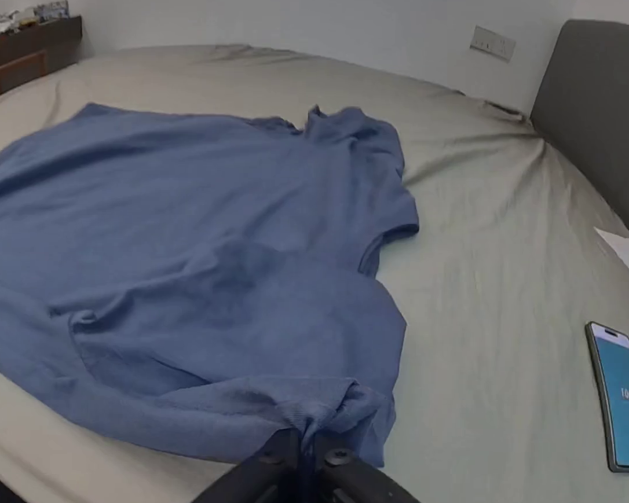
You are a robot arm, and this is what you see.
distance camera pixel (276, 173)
38.1 centimeters
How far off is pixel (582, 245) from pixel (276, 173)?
47.0 centimeters
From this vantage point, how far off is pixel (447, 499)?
14.9 centimeters
